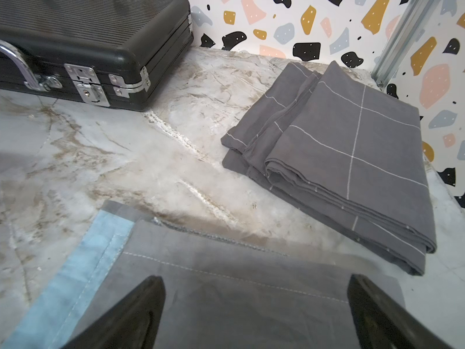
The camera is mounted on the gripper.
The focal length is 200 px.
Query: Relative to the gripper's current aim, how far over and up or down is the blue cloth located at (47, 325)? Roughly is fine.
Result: Left 12 cm, down 4 cm.
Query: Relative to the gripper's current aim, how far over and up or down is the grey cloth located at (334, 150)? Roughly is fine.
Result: Right 8 cm, up 1 cm.
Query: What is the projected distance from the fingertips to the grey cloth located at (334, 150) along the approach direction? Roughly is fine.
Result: 14 cm.
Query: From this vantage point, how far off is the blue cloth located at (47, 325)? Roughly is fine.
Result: 12 cm.
